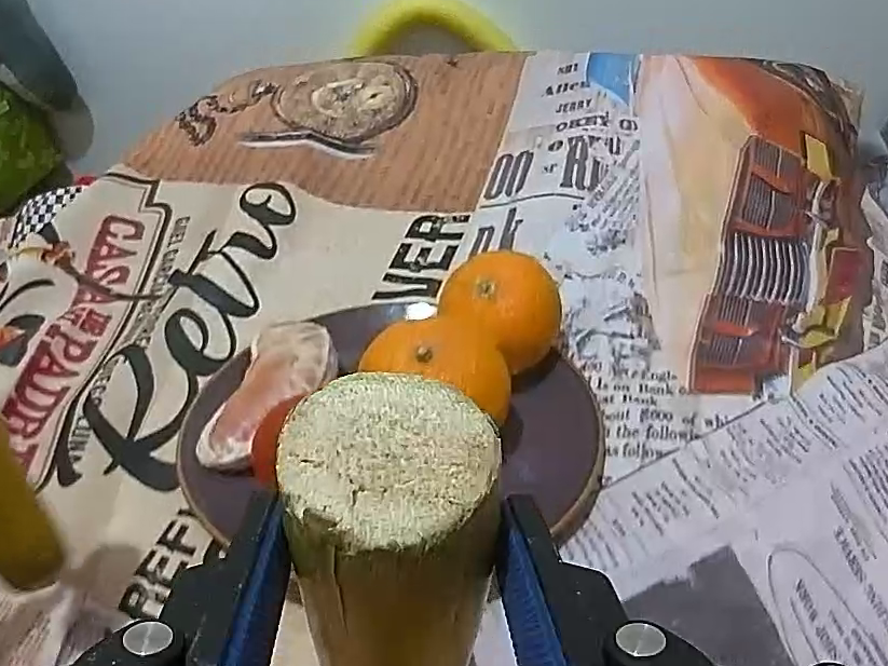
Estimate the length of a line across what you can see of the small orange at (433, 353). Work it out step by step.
Physical size ~ 6.0 cm
Edges: (380, 332), (510, 385)
Apparent size = sqrt((510 - 380)**2 + (385 - 332)**2) = 140 px
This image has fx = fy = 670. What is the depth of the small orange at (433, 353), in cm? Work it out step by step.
Distance = focal length * physical size / apparent size = 670 * 6.0 / 140 = 28.7 cm
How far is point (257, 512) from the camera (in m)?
0.107
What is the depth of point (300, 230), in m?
0.466
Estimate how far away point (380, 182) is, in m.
0.499
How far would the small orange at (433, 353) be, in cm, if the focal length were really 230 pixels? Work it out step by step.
Distance = focal length * physical size / apparent size = 230 * 6.0 / 140 = 9.9 cm
